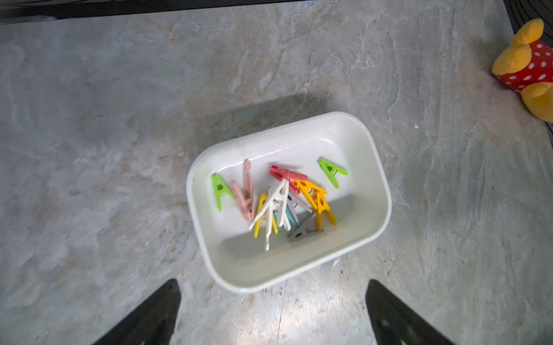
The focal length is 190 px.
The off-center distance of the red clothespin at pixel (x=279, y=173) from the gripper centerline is 0.4 inches right.
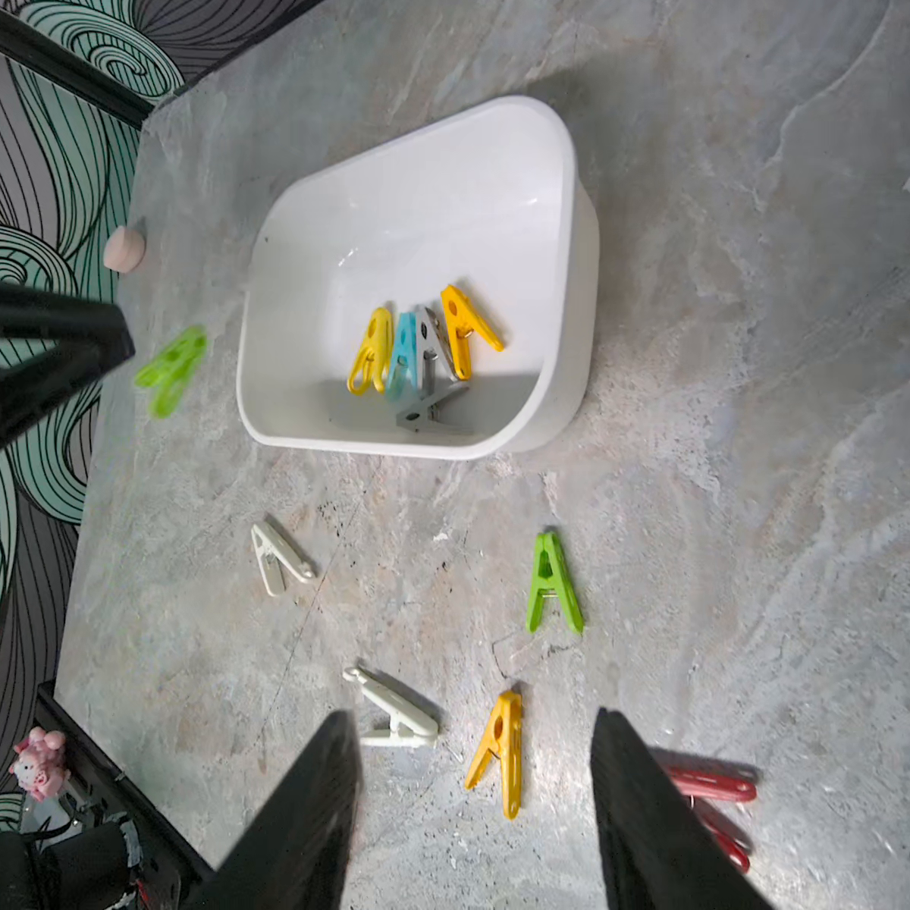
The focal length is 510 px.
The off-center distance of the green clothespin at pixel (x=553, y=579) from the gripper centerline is 1.8 inches right.
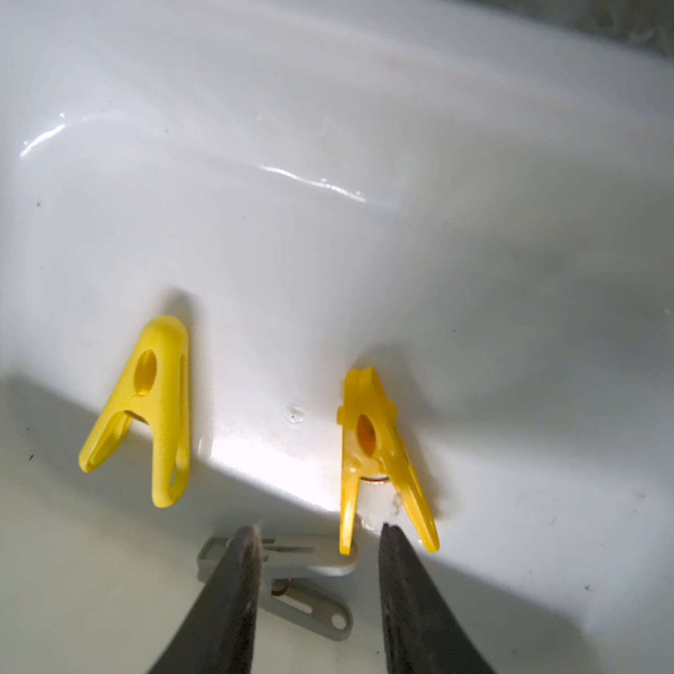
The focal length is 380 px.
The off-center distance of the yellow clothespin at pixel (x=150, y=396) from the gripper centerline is 2.0 inches left.
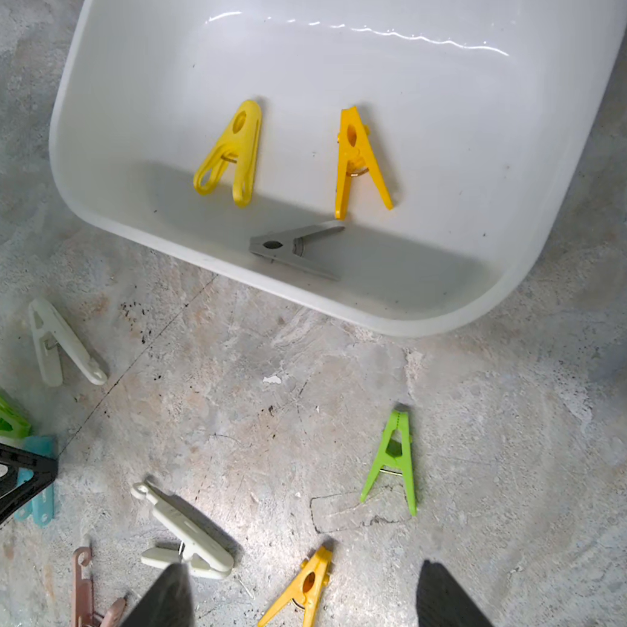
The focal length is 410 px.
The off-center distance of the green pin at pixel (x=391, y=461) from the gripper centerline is 1.9 inches right.
